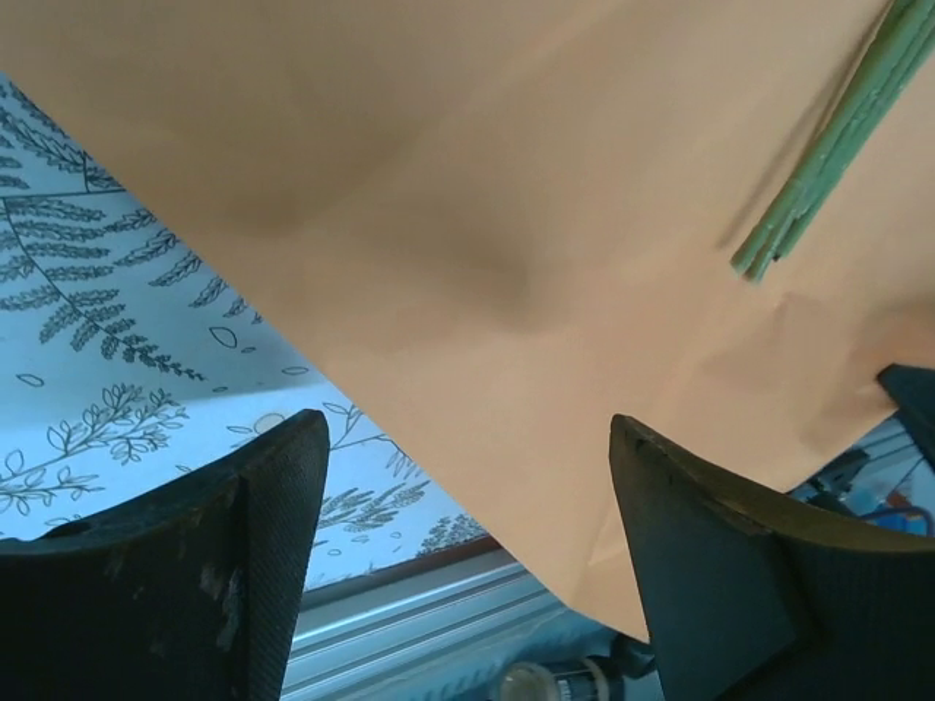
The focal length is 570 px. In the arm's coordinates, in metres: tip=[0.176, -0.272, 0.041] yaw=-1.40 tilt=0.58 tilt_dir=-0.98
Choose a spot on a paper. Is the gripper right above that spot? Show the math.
Paper: at (533, 178)
Spot straight below the gripper: (410, 357)
Error right in the picture ≈ 0.039 m
Error up in the picture ≈ 0.048 m
Picture right, in the arm's axes = (cos(yaw), sin(yaw)) = (cos(-1.40), sin(-1.40)) = (0.170, -0.985)
Picture up, in the arm's axes = (-sin(yaw), cos(yaw)) = (0.985, 0.170)
Move = error right × picture right + error up × picture up = 0.039 × (0.170, -0.985) + 0.048 × (0.985, 0.170) = (0.054, -0.030) m
Goal = tip + move = (0.176, -0.272) + (0.054, -0.030) = (0.230, -0.302) m
Distance to move = √(0.054² + (-0.030)²) = 0.062 m
Lined up (within 0.02 m)? 0.062 ≥ 0.02, so no
